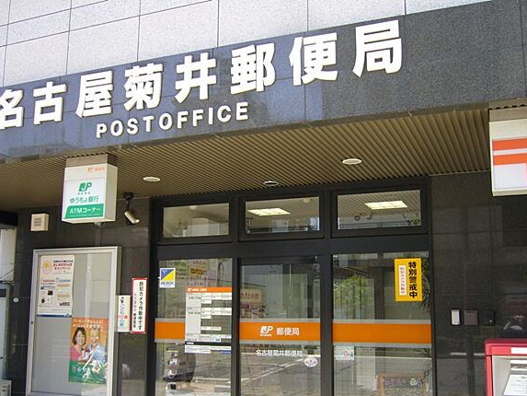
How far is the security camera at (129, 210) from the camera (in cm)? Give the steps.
Edges: (125, 191), (134, 225)
Actual size ≈ 38.1 cm
Size in pixels = √((134 − 125)² + (225 − 191)²) = 35 px
Focal length ≈ 590 px
Depth = focal length × actual size ÷ size in pixels = 590 × 38.1 ÷ 35 = 642.3 cm
